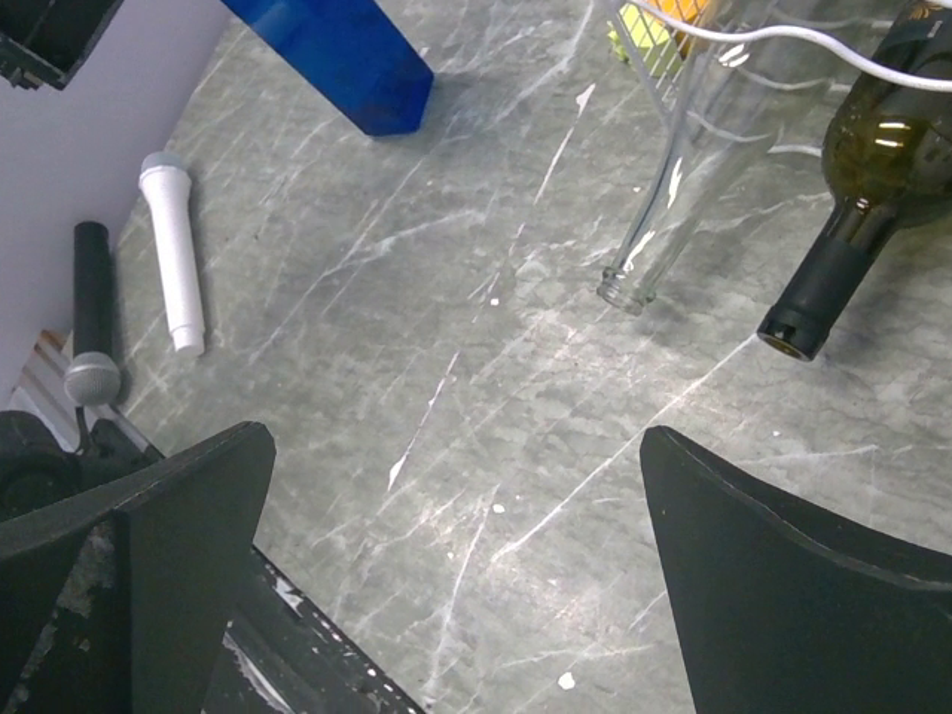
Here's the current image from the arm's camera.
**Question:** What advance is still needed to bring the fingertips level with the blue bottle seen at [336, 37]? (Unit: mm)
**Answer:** 399 mm from the fingertips.

